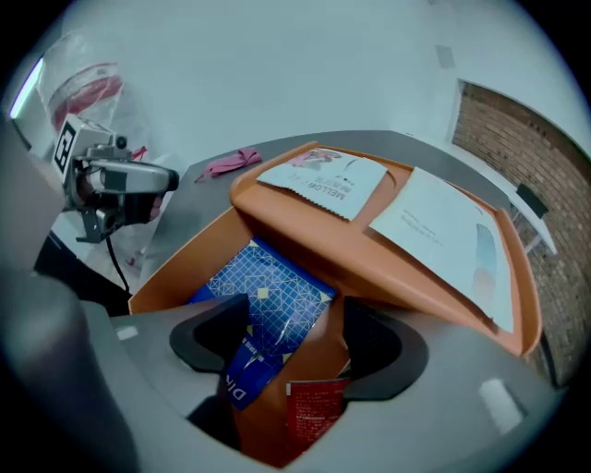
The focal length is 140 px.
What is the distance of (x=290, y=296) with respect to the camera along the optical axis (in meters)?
0.11

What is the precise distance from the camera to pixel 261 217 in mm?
98

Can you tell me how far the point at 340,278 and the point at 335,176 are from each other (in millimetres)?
77

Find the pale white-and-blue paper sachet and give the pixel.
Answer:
(444, 230)

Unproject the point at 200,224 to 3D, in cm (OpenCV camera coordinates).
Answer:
(-15.5, -1.3, 20.6)

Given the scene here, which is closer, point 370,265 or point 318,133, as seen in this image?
point 370,265

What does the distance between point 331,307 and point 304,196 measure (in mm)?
100

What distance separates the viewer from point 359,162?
0.12 meters

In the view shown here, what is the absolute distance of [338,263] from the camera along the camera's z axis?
0.235 feet

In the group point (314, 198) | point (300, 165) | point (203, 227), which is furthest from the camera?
point (203, 227)

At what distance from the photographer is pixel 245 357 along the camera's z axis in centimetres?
8.4

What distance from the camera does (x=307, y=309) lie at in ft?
0.33

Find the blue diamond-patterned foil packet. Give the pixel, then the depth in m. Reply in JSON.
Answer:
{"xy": [268, 290], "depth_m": 0.111}

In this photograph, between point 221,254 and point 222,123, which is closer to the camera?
point 221,254

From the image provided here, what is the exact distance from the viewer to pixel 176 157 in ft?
1.23

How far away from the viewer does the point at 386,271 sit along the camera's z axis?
0.06m

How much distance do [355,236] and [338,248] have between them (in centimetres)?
1.3

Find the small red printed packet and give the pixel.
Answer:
(315, 416)

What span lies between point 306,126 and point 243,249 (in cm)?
64.1

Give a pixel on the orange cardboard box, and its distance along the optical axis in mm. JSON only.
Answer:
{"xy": [180, 259], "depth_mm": 91}

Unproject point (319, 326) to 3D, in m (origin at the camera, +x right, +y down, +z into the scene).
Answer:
(0.019, 0.072, 0.093)
